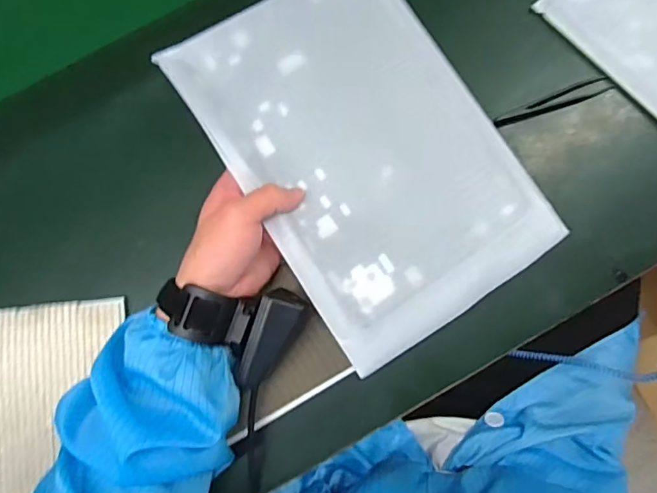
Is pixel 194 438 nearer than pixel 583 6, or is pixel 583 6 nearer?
pixel 194 438

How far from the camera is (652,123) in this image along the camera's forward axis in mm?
403

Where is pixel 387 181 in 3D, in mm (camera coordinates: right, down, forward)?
(47, -51, 395)

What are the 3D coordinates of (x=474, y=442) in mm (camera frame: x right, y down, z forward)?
(148, 198, 512)

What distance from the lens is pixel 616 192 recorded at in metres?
0.406

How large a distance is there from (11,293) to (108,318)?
3.44 inches

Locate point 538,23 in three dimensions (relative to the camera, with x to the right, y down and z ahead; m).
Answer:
(0.180, -0.191, 0.417)

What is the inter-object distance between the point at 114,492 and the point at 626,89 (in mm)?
489

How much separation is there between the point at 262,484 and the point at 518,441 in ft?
0.872

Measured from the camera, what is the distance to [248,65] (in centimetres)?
40.1

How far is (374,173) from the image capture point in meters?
0.396

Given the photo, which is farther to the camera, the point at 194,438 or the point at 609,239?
the point at 609,239

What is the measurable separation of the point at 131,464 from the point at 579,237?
0.363m

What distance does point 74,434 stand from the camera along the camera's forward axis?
0.363 metres

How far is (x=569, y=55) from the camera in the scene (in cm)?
41.5

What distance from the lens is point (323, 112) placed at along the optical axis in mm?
401

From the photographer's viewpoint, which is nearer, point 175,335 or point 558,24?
point 175,335

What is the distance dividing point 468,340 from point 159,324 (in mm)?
238

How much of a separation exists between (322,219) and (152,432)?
0.181 meters

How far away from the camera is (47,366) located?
0.434 metres

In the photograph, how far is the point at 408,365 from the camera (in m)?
0.420
